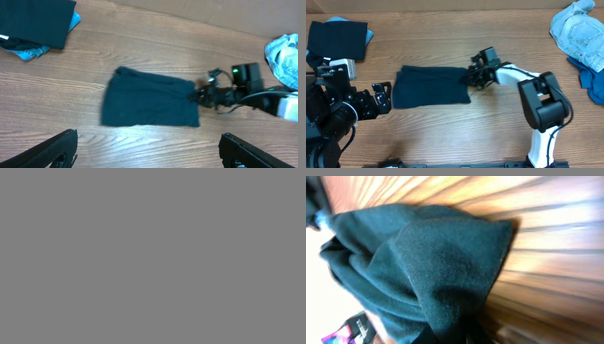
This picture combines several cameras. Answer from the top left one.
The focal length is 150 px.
Input: If the gripper moves 900 mm in the direction it points, is it still short of the shirt at (149, 103), or not? Reply YES or NO.
Output: NO.
